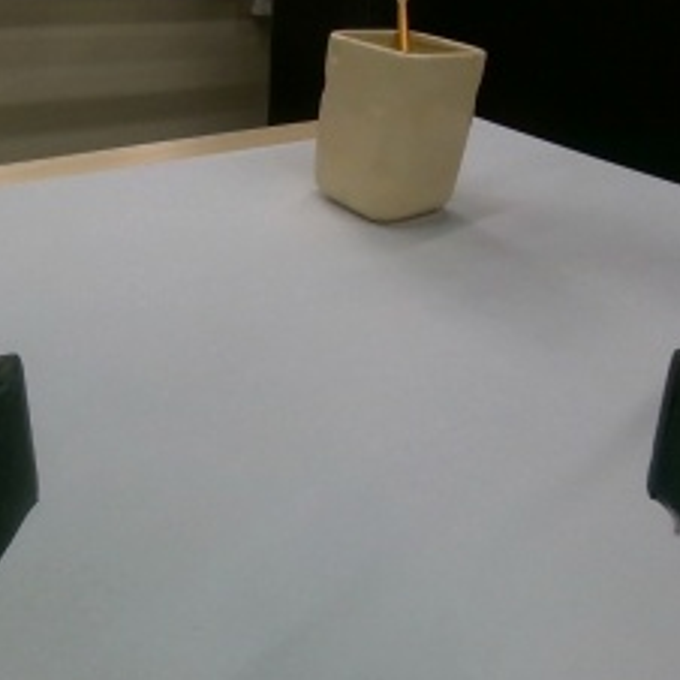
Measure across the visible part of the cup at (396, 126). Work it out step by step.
True span: about 9.7 cm
Edges: (319, 116), (465, 136)
Span in pixels = sqrt((465 - 319)^2 + (136 - 116)^2) = 147 px
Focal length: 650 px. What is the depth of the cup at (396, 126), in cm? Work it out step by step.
Distance from the camera = focal length * true span / span in pixels = 650 * 9.7 / 147 = 42.9 cm
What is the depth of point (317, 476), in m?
0.240
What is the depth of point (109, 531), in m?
0.211
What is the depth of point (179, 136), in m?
1.752
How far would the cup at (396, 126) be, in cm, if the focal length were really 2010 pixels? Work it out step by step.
Distance from the camera = focal length * true span / span in pixels = 2010 * 9.7 / 147 = 132.6 cm
